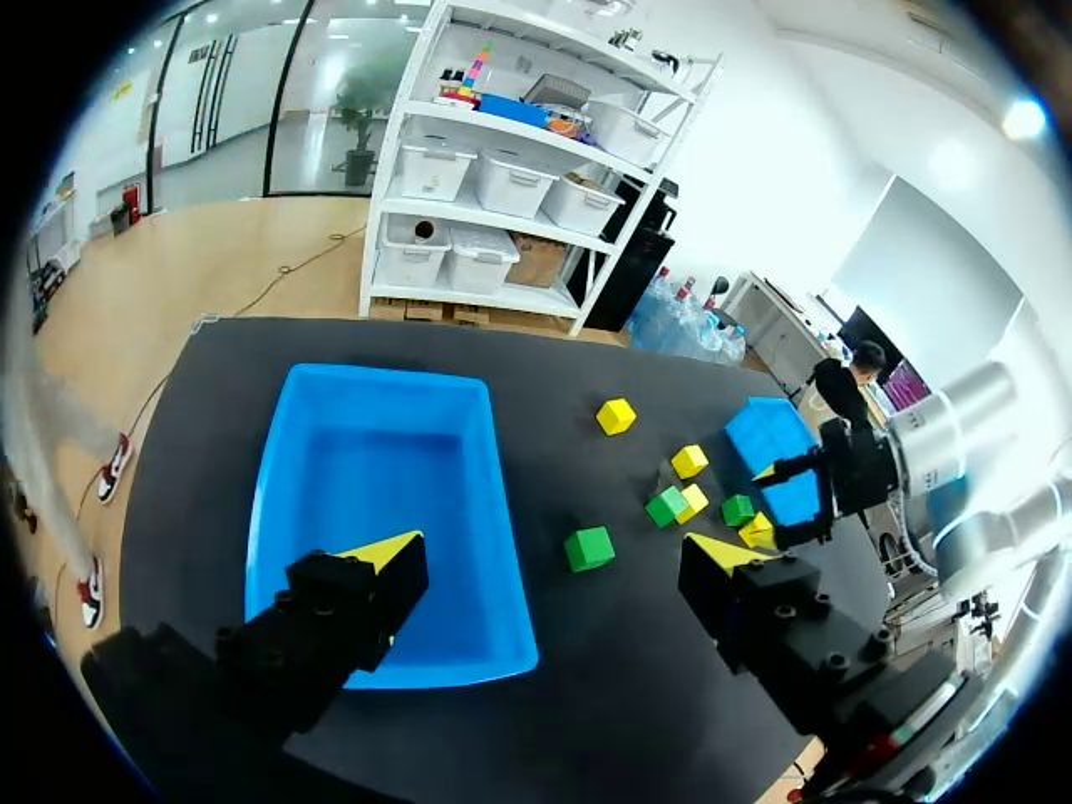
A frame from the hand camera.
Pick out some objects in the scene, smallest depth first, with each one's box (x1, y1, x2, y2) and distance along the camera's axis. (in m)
- blue plastic tray: [245, 365, 538, 688], 0.273 m
- green cube: [564, 526, 615, 573], 0.279 m
- green cube: [645, 486, 688, 528], 0.345 m
- yellow cube: [675, 484, 709, 524], 0.364 m
- green cube: [722, 494, 755, 528], 0.385 m
- yellow cube: [596, 399, 636, 436], 0.408 m
- yellow cube: [672, 444, 709, 479], 0.411 m
- blue plastic bin: [725, 397, 819, 526], 0.463 m
- white storage bin: [399, 136, 477, 201], 1.026 m
- white metal shelf: [405, 100, 652, 183], 1.069 m
- white storage bin: [585, 100, 668, 166], 1.075 m
- white storage bin: [477, 149, 558, 218], 1.169 m
- white metal shelf: [382, 183, 615, 255], 1.179 m
- white storage bin: [375, 214, 452, 286], 1.285 m
- white storage bin: [543, 176, 625, 236], 1.323 m
- white storage bin: [447, 226, 521, 295], 1.388 m
- white metal shelf: [370, 270, 580, 320], 1.765 m

